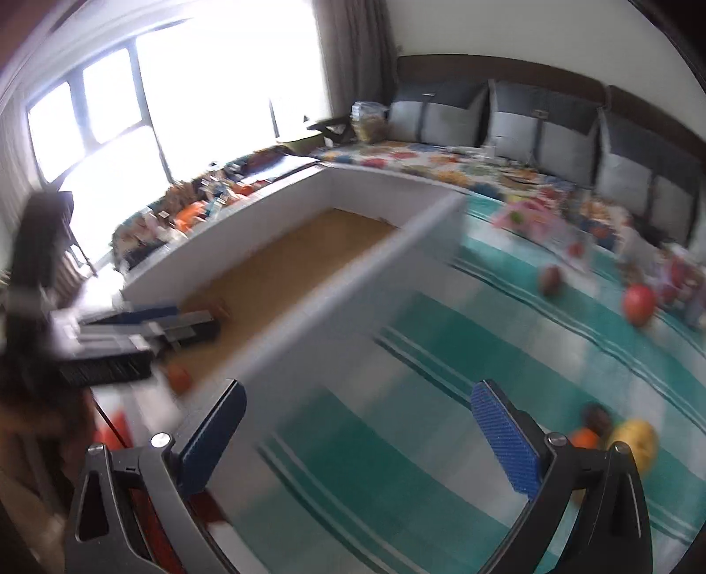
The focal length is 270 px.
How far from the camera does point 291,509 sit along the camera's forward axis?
186 millimetres

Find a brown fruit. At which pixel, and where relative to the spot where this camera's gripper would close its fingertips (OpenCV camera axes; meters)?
(550,281), offset (0.271, -0.068, 0.180)

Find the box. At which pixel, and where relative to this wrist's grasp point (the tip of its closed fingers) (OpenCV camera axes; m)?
(353, 283), offset (-0.004, -0.055, 0.109)

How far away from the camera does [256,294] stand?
0.387 m

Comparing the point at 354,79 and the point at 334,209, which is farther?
the point at 354,79

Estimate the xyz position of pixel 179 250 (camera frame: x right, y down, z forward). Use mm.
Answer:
(-277, -84, 354)

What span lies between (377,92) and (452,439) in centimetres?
191.0

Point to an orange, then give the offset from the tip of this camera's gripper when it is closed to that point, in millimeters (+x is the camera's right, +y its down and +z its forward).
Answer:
(179, 379), offset (-217, 55, 141)

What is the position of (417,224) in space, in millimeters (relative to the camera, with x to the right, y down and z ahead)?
(69, -91, 296)

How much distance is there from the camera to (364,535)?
166 millimetres

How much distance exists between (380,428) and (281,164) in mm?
1226

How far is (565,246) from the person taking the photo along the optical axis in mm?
357

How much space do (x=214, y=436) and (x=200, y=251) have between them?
0.393m

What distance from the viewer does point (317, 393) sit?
0.272 meters

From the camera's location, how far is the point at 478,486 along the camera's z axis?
0.182m

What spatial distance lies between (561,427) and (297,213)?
541 mm

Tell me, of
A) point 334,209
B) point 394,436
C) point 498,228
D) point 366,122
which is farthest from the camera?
point 366,122

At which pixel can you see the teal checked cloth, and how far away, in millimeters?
(397, 442), 226 millimeters

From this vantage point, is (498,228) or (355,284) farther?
(498,228)

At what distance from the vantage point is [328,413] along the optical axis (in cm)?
25.5

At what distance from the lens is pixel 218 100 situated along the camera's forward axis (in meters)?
2.075

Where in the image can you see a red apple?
(639, 304)
